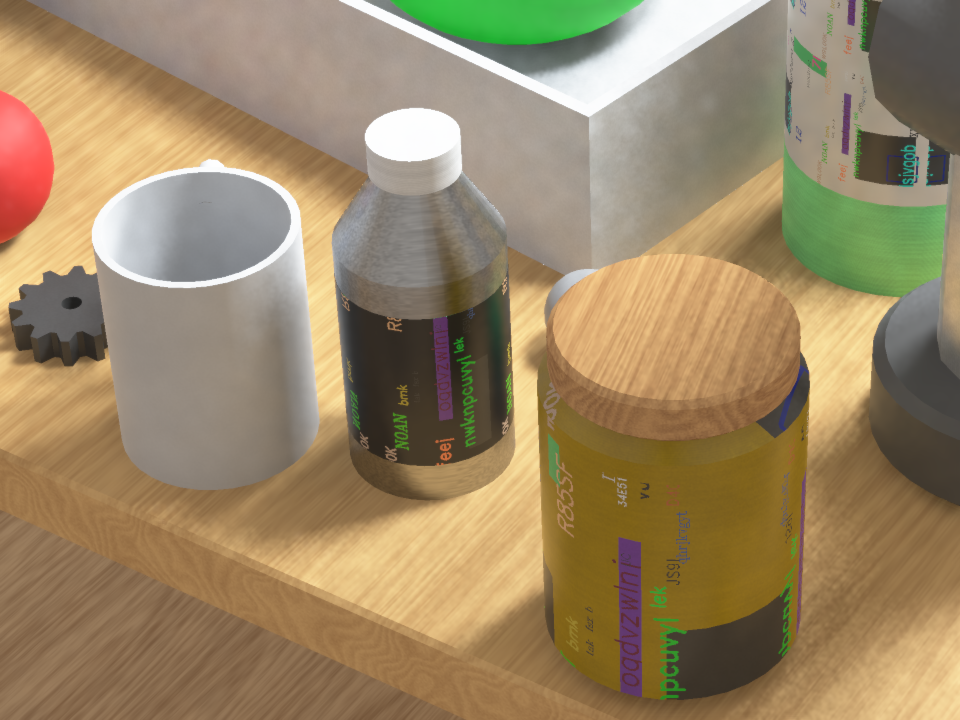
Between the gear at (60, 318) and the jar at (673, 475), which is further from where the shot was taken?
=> the gear
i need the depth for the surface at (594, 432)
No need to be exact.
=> 0.83 metres
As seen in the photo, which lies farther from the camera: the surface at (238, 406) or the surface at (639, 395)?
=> the surface at (238, 406)
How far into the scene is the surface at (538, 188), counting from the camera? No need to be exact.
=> 1.05 metres
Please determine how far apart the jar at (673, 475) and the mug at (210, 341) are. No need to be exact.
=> 0.19 metres
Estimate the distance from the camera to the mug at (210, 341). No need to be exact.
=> 0.94 metres
